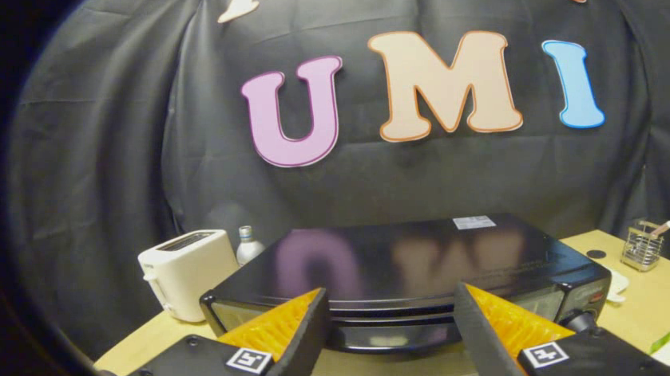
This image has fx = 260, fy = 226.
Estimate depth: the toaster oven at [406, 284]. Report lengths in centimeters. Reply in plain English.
The toaster oven at [406, 284] sits about 17.1 cm away.
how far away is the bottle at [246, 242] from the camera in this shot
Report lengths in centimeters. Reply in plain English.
Its depth is about 49.0 cm.
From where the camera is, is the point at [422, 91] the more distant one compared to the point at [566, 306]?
yes
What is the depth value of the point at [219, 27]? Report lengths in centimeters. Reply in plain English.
68.5 cm from the camera.
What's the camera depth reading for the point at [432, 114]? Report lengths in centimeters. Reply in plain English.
About 55.2 cm from the camera.
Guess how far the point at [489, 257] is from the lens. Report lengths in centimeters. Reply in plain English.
18.5 cm.
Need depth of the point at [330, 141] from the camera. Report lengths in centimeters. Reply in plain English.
About 63.8 cm.
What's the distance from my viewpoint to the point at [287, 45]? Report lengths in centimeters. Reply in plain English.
Looks like 63.4 cm.
